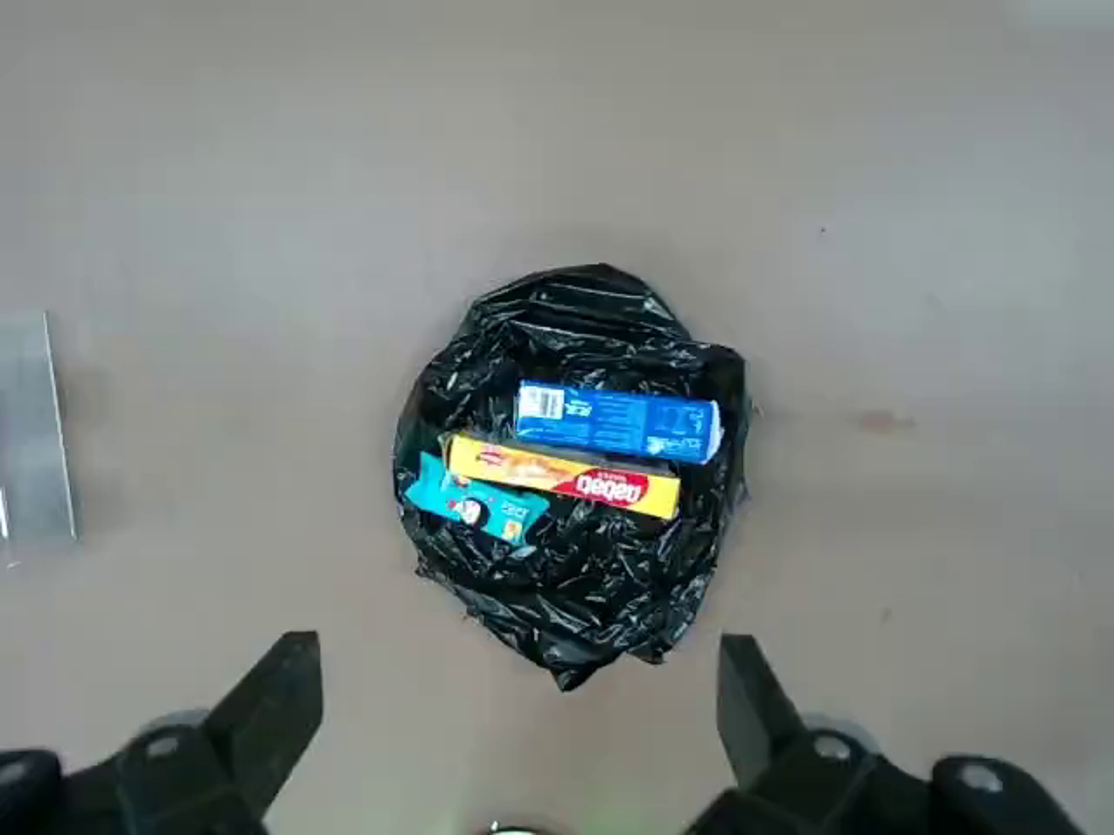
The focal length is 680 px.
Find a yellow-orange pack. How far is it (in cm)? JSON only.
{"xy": [561, 475], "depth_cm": 58.0}
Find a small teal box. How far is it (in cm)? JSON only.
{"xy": [476, 500], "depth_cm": 65.0}
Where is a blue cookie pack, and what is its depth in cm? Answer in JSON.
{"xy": [617, 423], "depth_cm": 60.8}
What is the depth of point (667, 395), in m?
0.632
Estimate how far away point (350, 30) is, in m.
0.616
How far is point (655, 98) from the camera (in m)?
0.623
